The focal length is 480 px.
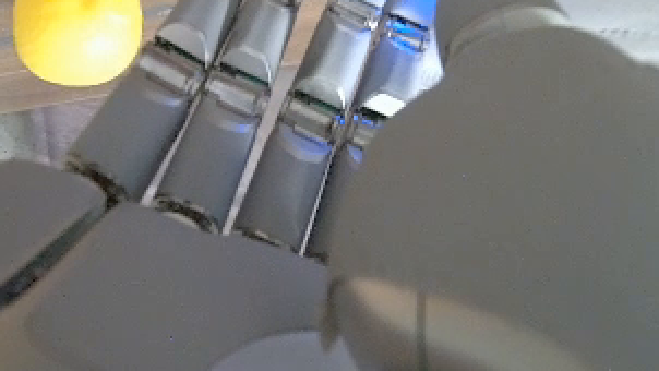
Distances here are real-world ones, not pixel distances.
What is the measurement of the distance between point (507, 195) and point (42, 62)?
0.230 meters

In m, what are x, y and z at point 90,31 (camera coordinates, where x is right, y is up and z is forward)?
(-0.108, 0.064, 0.203)

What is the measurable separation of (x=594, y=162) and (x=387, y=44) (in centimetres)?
7.2

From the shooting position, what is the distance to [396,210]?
2.26 inches

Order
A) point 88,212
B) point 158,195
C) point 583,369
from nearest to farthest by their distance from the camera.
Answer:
point 583,369, point 88,212, point 158,195

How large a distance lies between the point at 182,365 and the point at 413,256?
1.12 inches

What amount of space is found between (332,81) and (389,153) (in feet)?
0.176

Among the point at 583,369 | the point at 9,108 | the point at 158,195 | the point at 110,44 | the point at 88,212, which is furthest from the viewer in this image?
the point at 9,108

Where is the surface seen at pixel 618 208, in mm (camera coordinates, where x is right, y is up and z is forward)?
(29, -2, 53)

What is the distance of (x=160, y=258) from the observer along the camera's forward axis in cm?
6.4

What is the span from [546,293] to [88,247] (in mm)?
54

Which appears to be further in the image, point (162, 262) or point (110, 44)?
point (110, 44)

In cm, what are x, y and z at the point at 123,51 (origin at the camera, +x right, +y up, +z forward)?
(-10.0, 6.0, 21.9)

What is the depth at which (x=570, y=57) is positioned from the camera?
0.204 ft

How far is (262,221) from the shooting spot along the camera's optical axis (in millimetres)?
98

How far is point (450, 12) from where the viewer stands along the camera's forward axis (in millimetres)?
91

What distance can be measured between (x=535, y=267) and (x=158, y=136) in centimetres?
7.0

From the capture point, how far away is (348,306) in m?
0.056

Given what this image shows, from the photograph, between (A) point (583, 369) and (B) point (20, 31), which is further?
(B) point (20, 31)

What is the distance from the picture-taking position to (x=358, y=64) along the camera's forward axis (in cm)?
11.6

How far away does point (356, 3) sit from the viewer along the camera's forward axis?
4.66 inches

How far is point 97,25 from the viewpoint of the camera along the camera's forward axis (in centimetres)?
20.2

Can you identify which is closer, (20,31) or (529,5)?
(529,5)
